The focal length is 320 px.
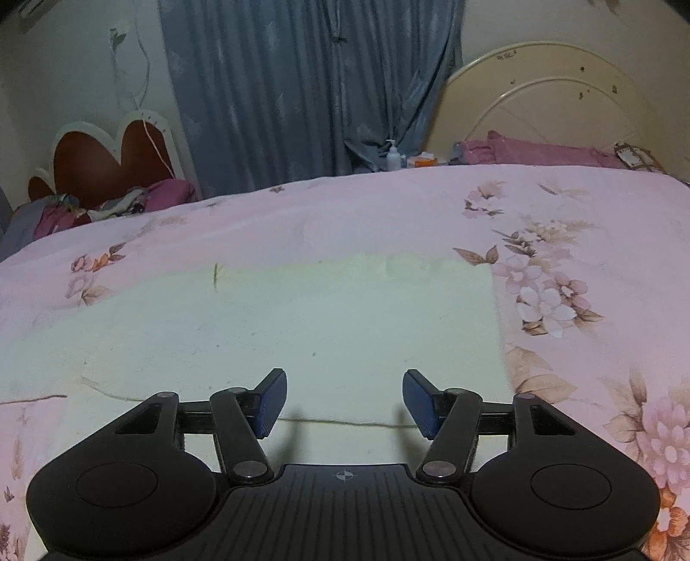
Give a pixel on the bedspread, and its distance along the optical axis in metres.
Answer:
[560,207], 0.372 metres

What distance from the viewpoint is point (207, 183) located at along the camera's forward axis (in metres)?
1.411

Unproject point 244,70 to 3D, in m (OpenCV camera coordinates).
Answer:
(-0.439, -0.972, 1.076)

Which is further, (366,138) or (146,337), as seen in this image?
(366,138)

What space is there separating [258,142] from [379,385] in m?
1.390

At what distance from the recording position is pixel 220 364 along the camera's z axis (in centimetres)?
25.5

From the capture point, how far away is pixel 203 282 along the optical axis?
339 millimetres

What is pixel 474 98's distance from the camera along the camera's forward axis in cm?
117.0

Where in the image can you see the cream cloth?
(301, 327)

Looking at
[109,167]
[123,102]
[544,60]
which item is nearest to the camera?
[544,60]

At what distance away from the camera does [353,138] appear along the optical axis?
1.313m

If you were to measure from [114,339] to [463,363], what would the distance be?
351 mm

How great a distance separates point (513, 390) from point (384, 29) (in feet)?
4.661

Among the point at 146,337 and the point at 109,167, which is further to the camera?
the point at 109,167

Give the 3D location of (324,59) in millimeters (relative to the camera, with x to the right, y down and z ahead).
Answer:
(-93, -985, 1067)

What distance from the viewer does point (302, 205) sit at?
43.3 centimetres

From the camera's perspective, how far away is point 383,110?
124.1cm

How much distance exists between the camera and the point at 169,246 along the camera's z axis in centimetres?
40.8

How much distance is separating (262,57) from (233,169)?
555 mm
